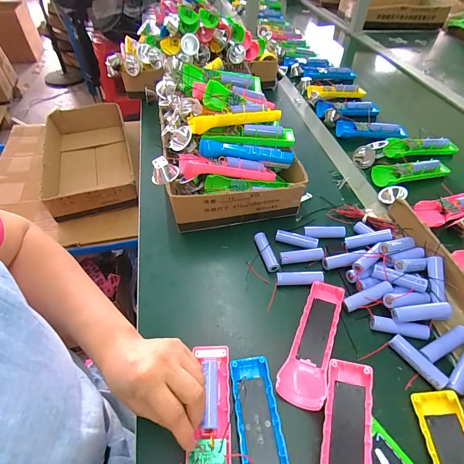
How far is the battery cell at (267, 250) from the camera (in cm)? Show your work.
Endpoints: (256, 233), (275, 272)
Physical size ≈ 6.6 cm
Apparent size = √((275 - 256)² + (272 - 233)²) = 43 px
Focal length ≈ 300 px
Depth = focal length · physical size / apparent size = 300 · 6.6 / 43 = 46.0 cm
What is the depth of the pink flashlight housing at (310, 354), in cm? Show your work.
Endpoints: (319, 281), (297, 407)
Physical size ≈ 15.6 cm
Apparent size = √((319 - 297)² + (407 - 281)²) = 128 px
Depth = focal length · physical size / apparent size = 300 · 15.6 / 128 = 36.6 cm
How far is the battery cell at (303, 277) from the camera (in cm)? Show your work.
Endpoints: (276, 279), (324, 278)
Physical size ≈ 6.8 cm
Apparent size = √((324 - 276)² + (279 - 278)²) = 48 px
Depth = focal length · physical size / apparent size = 300 · 6.8 / 48 = 42.5 cm
